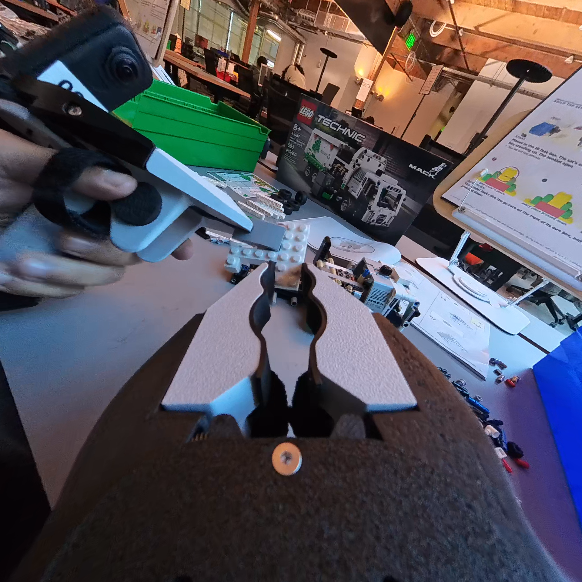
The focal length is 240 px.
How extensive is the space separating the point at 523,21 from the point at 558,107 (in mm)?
6527

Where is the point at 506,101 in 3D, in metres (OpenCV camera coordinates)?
(2.125, -1.869, 2.403)

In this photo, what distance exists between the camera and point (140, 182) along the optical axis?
139mm

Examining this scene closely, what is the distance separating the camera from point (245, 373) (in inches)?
2.80

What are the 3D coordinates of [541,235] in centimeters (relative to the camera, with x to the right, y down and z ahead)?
(39.5, -8.7, 38.5)

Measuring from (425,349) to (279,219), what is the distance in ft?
1.049

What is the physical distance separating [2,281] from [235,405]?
16.3 cm

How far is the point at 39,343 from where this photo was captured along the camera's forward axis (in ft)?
0.528

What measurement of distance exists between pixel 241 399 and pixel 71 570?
0.039 m

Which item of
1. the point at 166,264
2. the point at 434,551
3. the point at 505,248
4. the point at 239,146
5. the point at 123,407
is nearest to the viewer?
the point at 434,551

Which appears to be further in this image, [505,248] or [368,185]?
[368,185]

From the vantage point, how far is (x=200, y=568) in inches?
1.47

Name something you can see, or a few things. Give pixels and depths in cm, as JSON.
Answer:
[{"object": "white plate assembly", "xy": [294, 245], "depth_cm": 15.7}, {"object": "blue bin", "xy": [563, 409], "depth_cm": 27.7}, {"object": "flat grey plate", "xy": [265, 237], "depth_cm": 15.4}, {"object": "green bin", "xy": [195, 129], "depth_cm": 45.4}, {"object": "open booklet", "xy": [453, 331], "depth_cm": 36.7}, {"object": "partly built truck", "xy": [374, 291], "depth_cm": 26.0}]

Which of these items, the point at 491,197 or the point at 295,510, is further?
the point at 491,197

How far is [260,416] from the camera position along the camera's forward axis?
174 millimetres

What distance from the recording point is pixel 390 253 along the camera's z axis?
1.502 ft

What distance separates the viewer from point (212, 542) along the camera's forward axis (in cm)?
4.0

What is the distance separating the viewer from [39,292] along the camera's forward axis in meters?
0.152
